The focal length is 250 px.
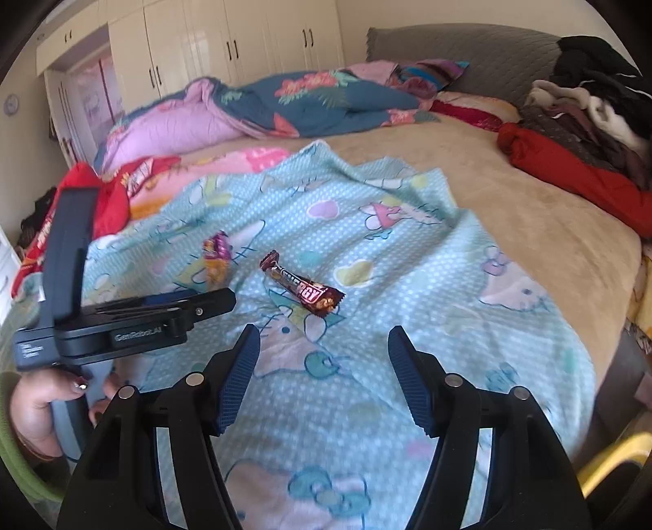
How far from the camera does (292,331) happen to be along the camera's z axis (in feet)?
0.641

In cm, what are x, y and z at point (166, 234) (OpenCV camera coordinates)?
(-23.2, -5.0, 31.4)

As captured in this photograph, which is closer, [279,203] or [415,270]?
[415,270]

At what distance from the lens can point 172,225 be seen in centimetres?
31.6

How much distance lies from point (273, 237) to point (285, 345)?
5.14 inches

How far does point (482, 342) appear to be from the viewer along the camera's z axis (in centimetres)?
15.2

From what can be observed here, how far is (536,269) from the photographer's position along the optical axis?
0.682 feet

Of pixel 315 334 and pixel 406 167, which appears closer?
pixel 315 334

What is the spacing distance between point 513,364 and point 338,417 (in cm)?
13.0

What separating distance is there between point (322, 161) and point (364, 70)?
0.997 metres

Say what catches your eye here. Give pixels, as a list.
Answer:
- yellow-rimmed black bin (607,461)

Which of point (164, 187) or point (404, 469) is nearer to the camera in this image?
point (404, 469)

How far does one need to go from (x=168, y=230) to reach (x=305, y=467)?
0.341 meters

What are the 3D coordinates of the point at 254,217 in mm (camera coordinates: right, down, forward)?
(-86, -63, 296)

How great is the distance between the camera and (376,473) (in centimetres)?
10.9

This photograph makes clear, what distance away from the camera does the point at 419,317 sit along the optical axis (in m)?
0.184

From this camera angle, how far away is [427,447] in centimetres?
11.4

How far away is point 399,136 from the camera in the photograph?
61.7 centimetres
